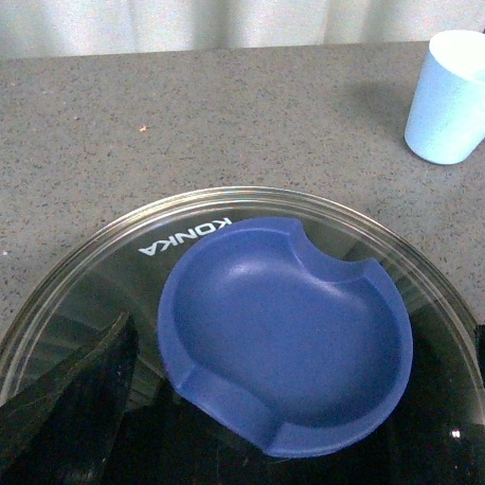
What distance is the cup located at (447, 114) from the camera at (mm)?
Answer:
310 mm
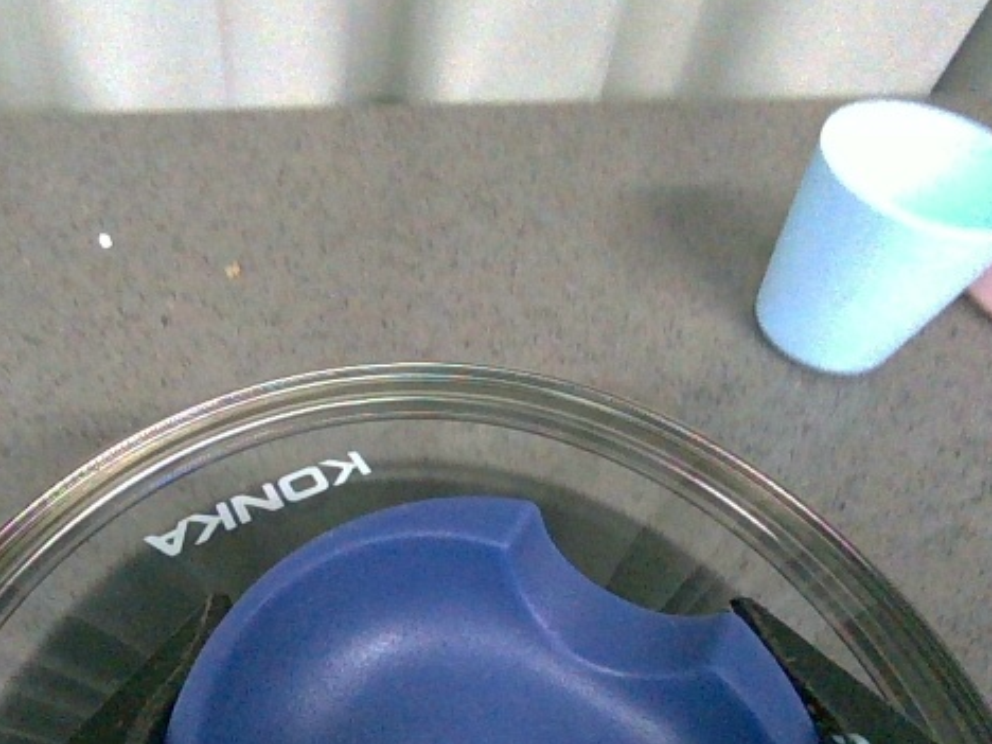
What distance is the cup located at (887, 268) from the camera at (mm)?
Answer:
291 mm
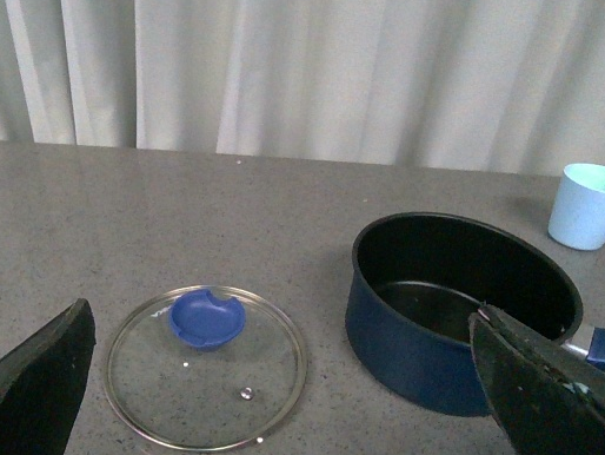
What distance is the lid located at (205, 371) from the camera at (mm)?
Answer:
385 mm
